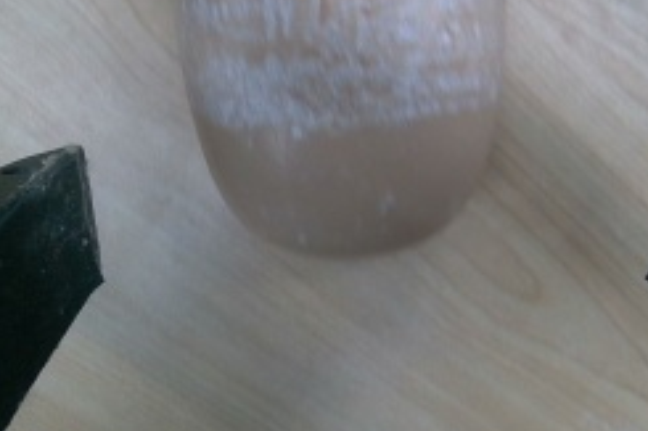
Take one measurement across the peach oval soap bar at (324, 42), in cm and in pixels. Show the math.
True size ≈ 5.5 cm
Edge pixels: (181, 42), (503, 42)
Apparent size = 503 - 181 = 322 px
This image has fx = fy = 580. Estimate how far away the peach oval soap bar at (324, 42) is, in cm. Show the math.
Depth = focal length · true size / apparent size = 580 · 5.5 / 322 = 9.9 cm
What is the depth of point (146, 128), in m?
0.127
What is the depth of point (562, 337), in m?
0.142
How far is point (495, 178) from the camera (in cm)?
12.9
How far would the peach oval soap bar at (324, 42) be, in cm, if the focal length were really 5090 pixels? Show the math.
Depth = focal length · true size / apparent size = 5090 · 5.5 / 322 = 86.9 cm
